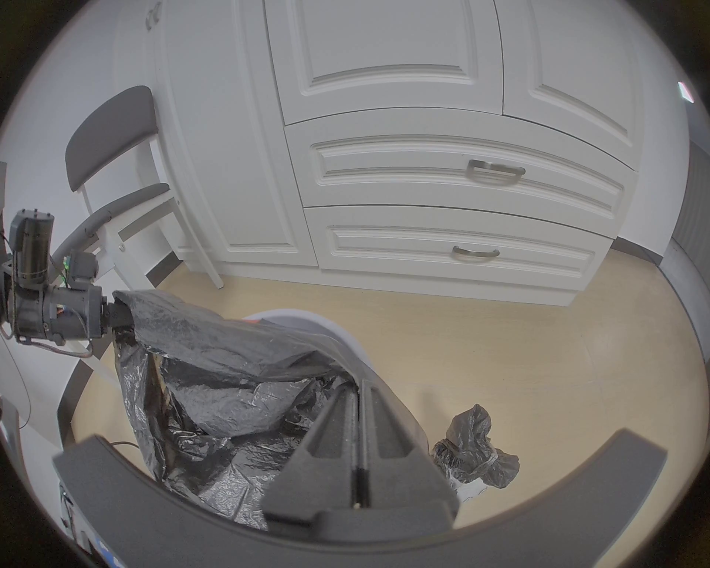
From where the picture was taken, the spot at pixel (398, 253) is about 452 millimetres away.
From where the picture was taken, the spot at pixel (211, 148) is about 344 millimetres away.
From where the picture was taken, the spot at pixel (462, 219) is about 349 millimetres away.
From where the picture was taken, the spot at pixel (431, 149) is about 279 millimetres away.
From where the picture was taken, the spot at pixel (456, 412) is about 300 millimetres away.
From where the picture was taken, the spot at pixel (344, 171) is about 345 millimetres away.
